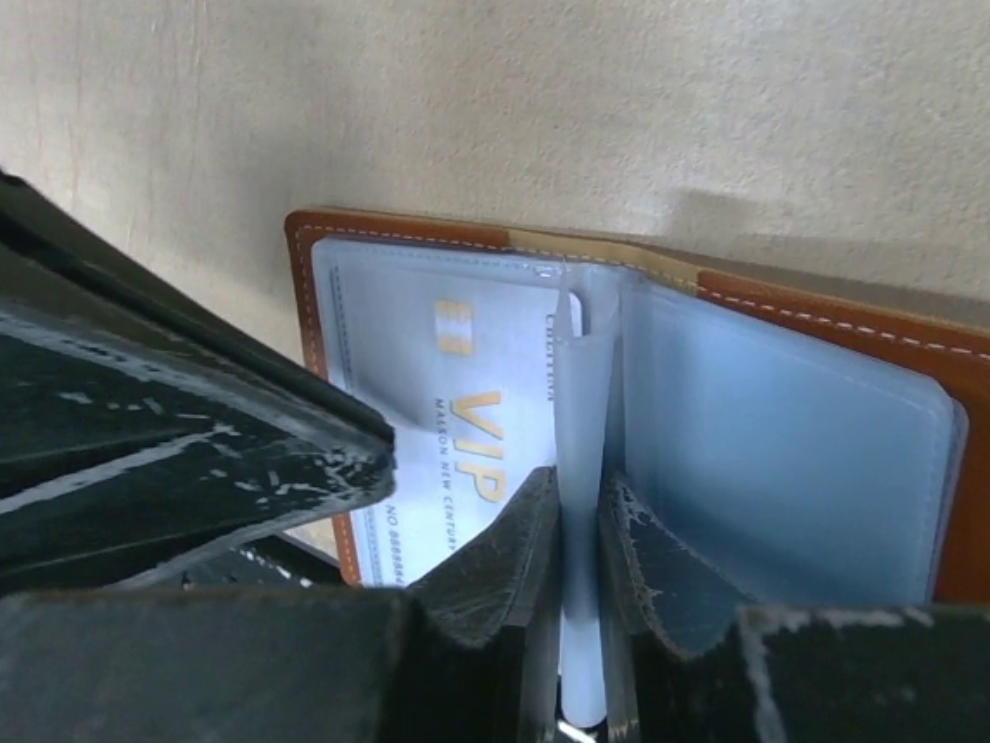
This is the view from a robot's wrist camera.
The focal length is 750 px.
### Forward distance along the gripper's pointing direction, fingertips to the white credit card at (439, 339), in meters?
Around 0.025 meters to go.

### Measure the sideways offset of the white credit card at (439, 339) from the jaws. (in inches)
1.1 inches to the left, approximately.

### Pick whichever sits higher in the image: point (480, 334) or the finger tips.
Point (480, 334) is higher in the image.

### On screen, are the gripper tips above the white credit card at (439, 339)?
No.

